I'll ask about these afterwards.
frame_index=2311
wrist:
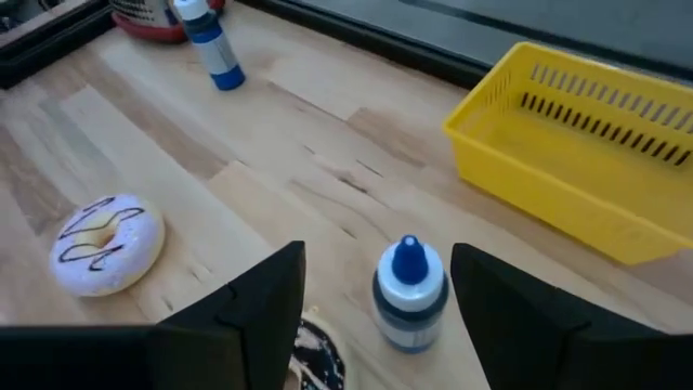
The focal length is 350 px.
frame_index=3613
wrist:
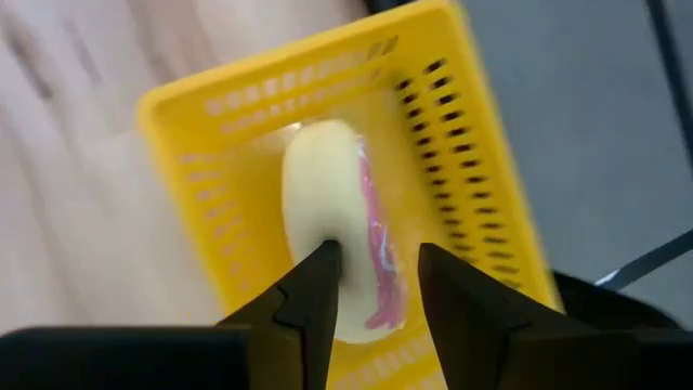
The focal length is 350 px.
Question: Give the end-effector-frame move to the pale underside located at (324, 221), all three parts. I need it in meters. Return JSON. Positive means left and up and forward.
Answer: {"left_m": 0.018, "up_m": 0.009, "forward_m": 0.007}

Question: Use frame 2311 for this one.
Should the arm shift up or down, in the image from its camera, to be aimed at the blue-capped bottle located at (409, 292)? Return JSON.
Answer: {"answer": "down"}

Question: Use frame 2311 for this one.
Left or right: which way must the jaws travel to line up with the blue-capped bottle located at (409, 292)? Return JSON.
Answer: {"answer": "right"}

